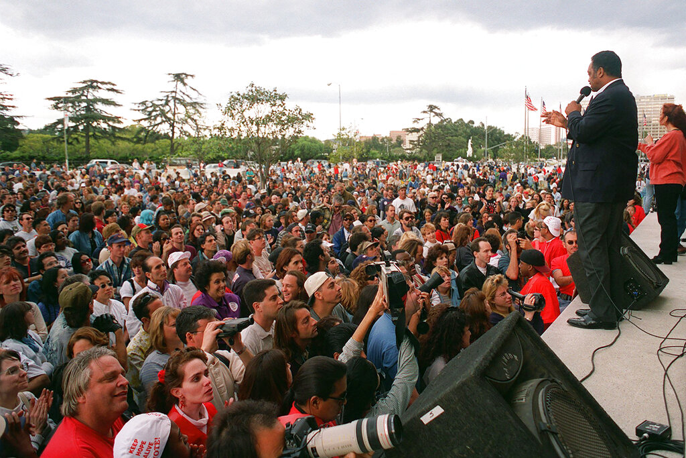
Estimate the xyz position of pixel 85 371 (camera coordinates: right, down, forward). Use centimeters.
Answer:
(-141, 78, 255)

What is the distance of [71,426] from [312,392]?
1.27 m

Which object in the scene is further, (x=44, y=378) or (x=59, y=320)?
(x=59, y=320)

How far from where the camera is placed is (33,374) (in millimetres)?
3430

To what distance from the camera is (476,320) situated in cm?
391

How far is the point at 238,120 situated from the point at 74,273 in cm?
1715

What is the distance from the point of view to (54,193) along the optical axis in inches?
589

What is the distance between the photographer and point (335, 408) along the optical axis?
248 centimetres

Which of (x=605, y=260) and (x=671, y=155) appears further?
(x=671, y=155)

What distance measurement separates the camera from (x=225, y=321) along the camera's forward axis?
337cm

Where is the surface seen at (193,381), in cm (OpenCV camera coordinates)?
(-85, 87, 268)

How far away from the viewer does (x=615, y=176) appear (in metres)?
3.49

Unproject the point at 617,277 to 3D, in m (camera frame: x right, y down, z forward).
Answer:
(2.16, 0.38, 3.68)

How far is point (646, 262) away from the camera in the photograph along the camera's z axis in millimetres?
3895

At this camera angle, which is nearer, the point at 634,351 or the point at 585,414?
the point at 585,414

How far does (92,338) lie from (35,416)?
0.71 metres

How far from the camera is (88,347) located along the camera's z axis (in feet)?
11.4

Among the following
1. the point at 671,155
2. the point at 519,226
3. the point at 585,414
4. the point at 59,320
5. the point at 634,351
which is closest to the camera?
the point at 585,414

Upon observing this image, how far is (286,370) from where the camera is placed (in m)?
2.92

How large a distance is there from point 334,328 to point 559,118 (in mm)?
2450

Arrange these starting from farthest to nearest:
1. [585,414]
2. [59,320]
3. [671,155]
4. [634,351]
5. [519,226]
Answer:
[519,226] > [671,155] > [59,320] > [634,351] > [585,414]

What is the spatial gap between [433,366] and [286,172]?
34.0 metres

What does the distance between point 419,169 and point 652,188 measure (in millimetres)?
30565
